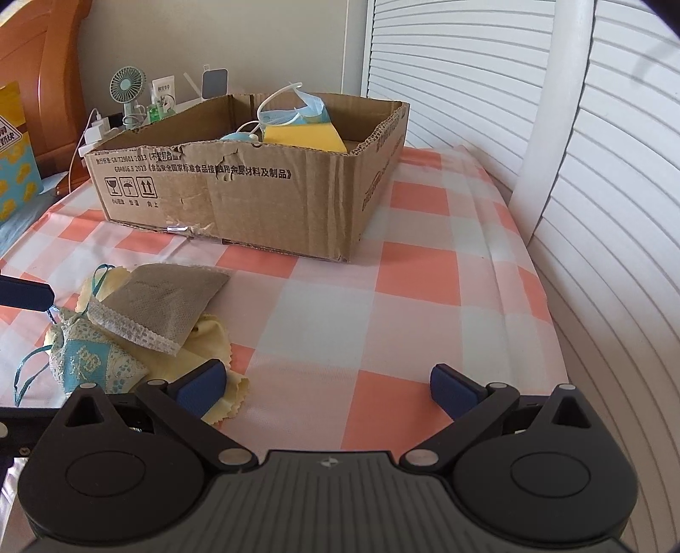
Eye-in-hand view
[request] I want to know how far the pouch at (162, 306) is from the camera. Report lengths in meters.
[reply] About 0.153 meters.
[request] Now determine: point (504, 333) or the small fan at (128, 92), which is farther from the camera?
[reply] The small fan at (128, 92) is the more distant one.
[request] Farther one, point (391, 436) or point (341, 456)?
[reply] Point (391, 436) lies farther out.
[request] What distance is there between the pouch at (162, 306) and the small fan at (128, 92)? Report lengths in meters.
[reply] Just about 0.792 meters.
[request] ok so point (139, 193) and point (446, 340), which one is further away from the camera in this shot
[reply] Point (139, 193), it's more distant.
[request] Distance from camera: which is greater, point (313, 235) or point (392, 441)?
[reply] Farther: point (313, 235)
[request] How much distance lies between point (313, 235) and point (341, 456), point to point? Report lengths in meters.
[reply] Looks like 0.156 meters.
